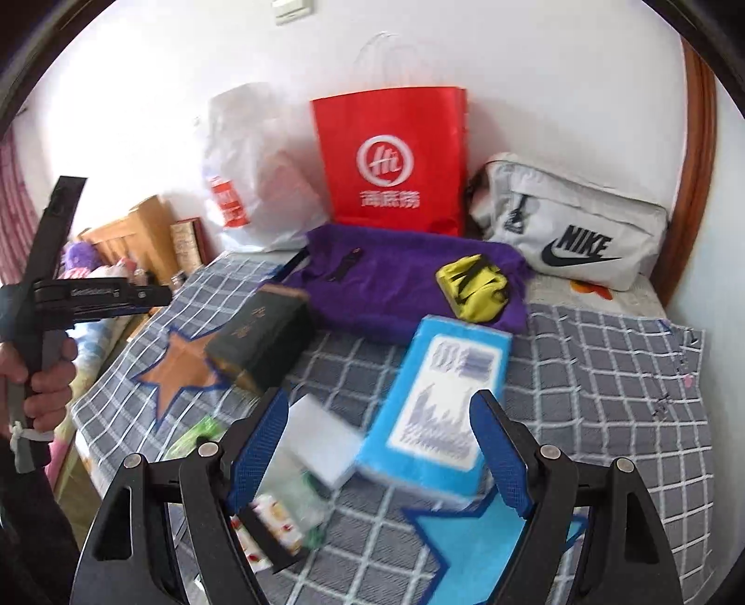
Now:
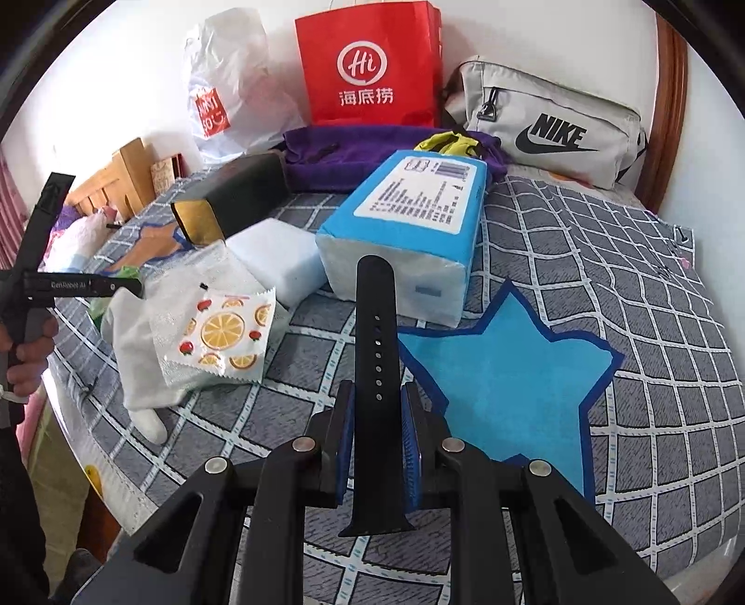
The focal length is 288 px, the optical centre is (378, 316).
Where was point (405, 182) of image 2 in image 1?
[433, 391]
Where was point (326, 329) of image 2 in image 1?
[365, 511]
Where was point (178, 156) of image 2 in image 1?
[197, 220]
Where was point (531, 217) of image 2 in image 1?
[545, 371]
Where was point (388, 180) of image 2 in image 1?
[417, 387]
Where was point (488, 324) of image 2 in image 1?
[484, 511]
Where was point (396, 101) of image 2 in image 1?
[420, 206]
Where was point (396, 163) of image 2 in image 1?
[425, 352]
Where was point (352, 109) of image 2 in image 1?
[374, 211]
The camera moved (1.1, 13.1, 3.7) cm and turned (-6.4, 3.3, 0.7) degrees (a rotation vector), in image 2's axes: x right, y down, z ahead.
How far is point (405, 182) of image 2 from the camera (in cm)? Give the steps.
In image 1: (433, 391)
Lens distortion: too large to triangulate
Depth by eye: about 19.0 cm
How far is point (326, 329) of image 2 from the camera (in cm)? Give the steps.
In image 1: (365, 511)
Lens distortion: too large to triangulate
Depth by eye: about 17.8 cm
